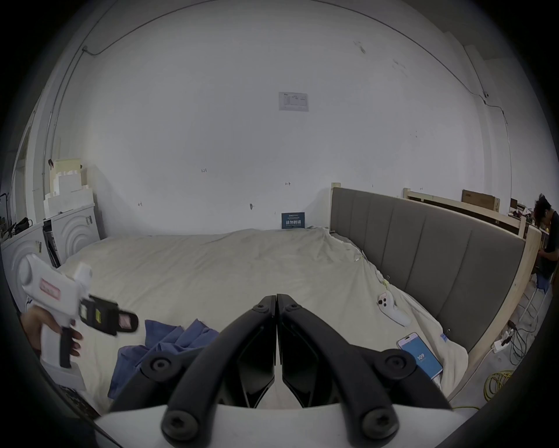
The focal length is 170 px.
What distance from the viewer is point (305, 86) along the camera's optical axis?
0.974 meters

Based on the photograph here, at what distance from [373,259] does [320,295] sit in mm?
319

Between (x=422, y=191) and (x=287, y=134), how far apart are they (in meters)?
1.524

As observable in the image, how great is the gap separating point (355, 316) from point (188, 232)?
4.078 feet

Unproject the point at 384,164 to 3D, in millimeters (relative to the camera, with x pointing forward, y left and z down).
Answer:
(1205, -923, -525)

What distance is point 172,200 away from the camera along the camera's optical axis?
1103 mm

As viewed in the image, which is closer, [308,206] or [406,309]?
[406,309]

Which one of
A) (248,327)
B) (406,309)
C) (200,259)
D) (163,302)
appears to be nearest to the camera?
(248,327)

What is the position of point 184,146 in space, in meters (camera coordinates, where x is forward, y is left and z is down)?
(1.013, 0.705, -0.576)

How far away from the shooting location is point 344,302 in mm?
449

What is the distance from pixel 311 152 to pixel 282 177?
0.289 meters

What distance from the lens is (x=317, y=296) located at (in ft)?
1.608

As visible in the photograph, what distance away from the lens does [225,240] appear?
1009 mm

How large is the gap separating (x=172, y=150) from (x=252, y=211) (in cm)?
78.6

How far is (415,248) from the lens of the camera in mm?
406

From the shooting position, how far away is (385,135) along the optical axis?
1.131m

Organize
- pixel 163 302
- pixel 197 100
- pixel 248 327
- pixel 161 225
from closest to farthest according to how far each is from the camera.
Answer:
pixel 248 327 → pixel 163 302 → pixel 197 100 → pixel 161 225

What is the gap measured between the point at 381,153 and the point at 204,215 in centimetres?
155.6

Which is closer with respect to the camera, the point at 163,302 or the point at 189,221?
the point at 163,302

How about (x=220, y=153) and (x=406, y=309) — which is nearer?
(x=406, y=309)

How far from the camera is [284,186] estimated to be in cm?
118.0

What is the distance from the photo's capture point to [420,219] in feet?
1.274

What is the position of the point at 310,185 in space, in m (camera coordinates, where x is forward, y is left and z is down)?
(1.198, -0.227, -0.287)
